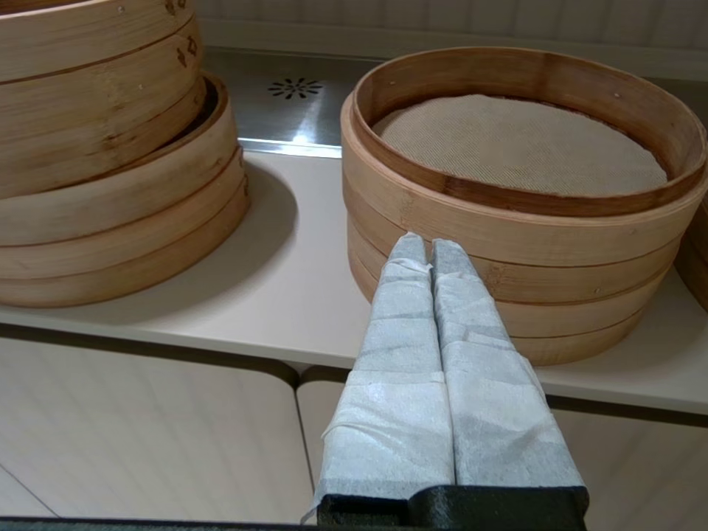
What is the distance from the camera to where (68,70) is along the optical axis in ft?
0.879

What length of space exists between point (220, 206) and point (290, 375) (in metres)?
0.150

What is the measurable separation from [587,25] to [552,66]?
386 mm

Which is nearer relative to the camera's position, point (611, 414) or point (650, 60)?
point (611, 414)

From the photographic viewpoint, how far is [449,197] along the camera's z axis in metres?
0.257

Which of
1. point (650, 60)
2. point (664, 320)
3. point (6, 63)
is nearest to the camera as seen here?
point (6, 63)

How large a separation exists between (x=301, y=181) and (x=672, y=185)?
0.326 meters

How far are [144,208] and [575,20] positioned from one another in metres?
0.670

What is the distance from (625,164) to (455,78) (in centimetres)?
16.5

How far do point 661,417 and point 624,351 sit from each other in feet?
0.172

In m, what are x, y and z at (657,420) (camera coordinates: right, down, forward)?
(0.213, 0.109, 0.318)

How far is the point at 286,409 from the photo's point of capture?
36.5cm

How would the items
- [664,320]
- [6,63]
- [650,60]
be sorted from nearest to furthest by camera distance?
1. [6,63]
2. [664,320]
3. [650,60]

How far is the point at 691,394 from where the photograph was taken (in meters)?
0.303

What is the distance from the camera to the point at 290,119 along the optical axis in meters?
0.583

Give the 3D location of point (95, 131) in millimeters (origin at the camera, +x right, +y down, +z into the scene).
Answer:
(-152, -79, 292)

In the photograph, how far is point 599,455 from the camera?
0.356 meters

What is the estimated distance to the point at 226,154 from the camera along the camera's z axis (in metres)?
0.382

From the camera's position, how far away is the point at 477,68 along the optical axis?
0.417 m

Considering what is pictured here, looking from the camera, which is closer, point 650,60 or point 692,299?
point 692,299

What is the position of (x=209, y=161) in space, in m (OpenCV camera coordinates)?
(-0.107, -0.077, 0.363)

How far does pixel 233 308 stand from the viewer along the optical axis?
1.180 feet

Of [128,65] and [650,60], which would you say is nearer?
[128,65]
